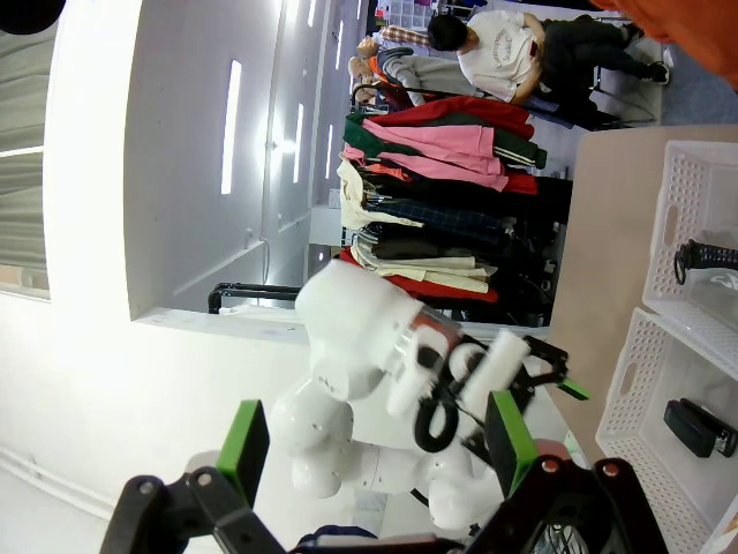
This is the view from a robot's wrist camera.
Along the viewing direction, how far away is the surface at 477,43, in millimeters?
I'd estimate 1705 mm.
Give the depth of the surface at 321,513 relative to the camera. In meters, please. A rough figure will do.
The depth is 1.83 m.
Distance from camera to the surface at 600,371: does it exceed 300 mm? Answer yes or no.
Yes
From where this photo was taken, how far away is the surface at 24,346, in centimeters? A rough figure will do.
Roughly 198 cm from the viewpoint.
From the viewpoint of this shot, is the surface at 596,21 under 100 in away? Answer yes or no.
Yes
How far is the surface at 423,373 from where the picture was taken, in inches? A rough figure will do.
Estimated at 15 in.
